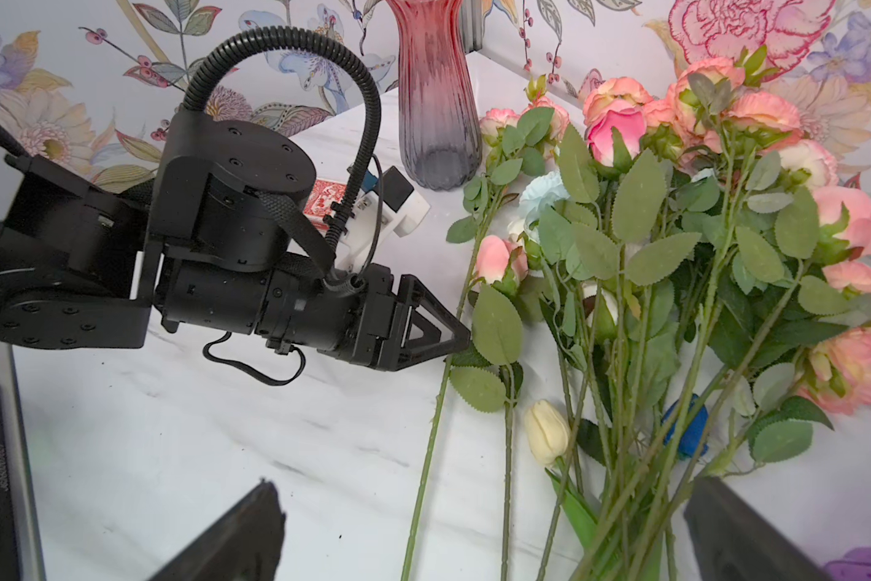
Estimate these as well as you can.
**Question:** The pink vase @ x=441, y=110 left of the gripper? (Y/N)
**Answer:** Y.

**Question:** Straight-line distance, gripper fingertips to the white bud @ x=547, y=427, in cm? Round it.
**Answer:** That's about 23 centimeters.

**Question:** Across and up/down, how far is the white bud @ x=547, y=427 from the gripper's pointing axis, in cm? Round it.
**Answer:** The gripper should go 5 centimeters to the right and 14 centimeters down.

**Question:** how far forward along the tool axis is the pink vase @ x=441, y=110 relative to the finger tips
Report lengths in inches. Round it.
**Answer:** 16 inches in the pointing direction.

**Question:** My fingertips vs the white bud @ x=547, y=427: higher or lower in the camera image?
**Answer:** In the camera image, the fingertips appear lower than the white bud @ x=547, y=427.

